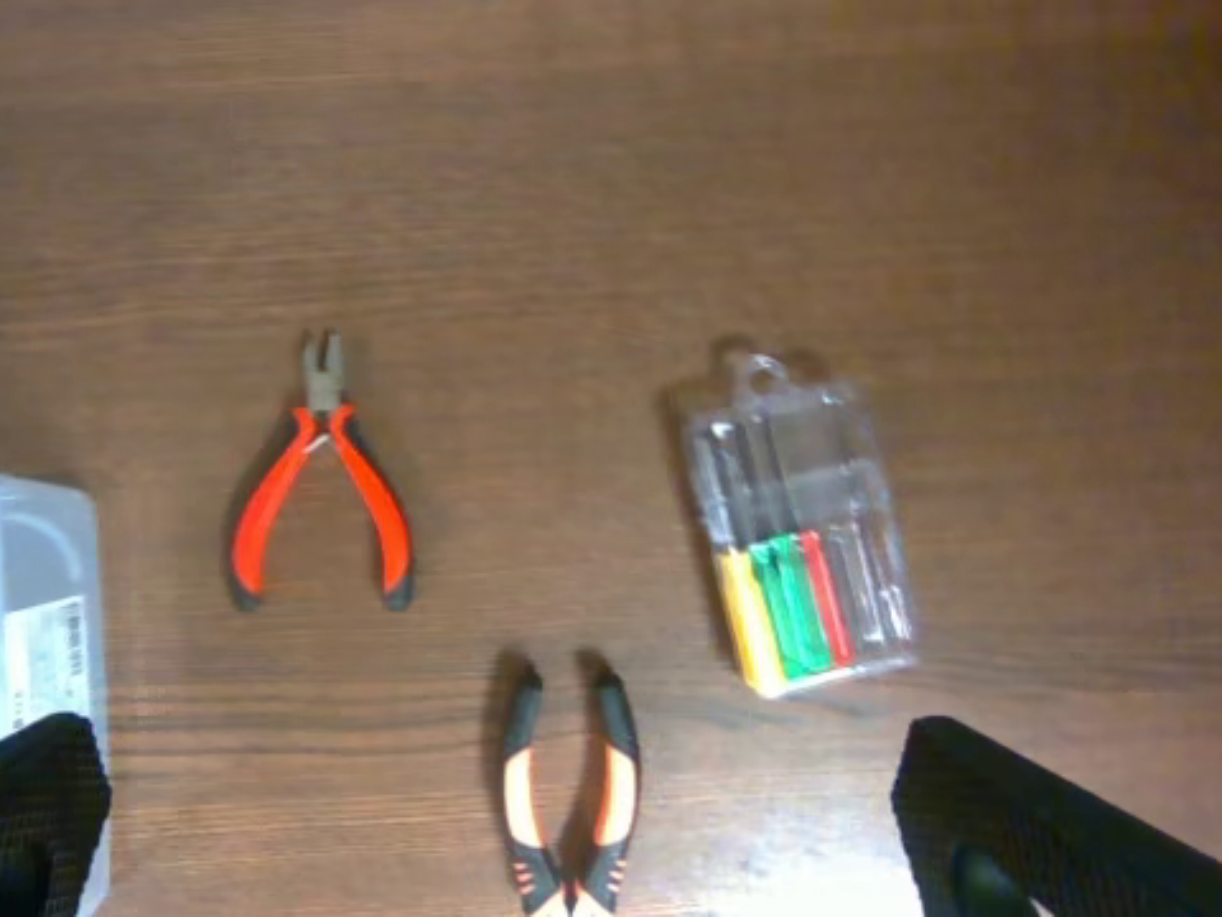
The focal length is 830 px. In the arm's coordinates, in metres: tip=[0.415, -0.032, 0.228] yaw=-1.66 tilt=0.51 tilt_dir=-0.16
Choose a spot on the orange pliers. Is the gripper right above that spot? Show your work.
Orange pliers: at (319, 421)
Where the gripper would land: (474, 589)
Offset right in the image ≈ -0.062 m
Offset up in the image ≈ 0.067 m
Image right, in the arm's axes = (cos(yaw), sin(yaw)) = (cos(-1.66), sin(-1.66)) = (-0.089, -0.996)
Image up, in the arm's axes = (-sin(yaw), cos(yaw)) = (0.996, -0.089)
Move = offset right × image right + offset up × image up = -0.062 × (-0.089, -0.996) + 0.067 × (0.996, -0.089) = (0.072, 0.056) m
Goal = tip + move = (0.415, -0.032) + (0.072, 0.056) = (0.487, 0.024) m
Distance to move = √(0.072² + 0.056²) = 0.091 m
Lined up (within 0.02 m)? 0.091 ≥ 0.02, so no
